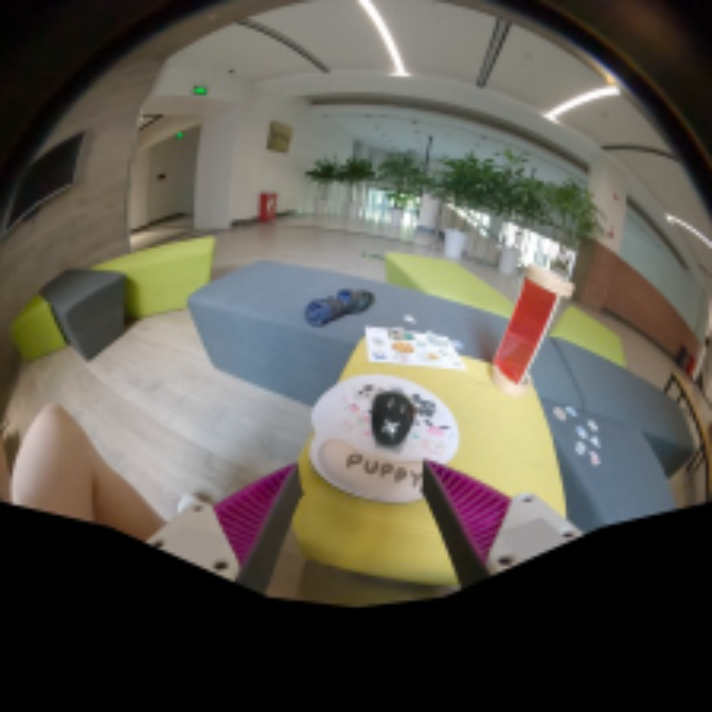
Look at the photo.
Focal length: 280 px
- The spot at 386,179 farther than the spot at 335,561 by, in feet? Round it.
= 16
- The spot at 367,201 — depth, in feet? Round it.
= 19
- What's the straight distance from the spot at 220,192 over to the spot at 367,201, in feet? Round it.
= 11
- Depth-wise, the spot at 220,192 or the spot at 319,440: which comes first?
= spot at 319,440
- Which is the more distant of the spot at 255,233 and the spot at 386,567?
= spot at 255,233
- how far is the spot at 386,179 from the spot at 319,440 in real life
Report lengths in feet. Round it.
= 21
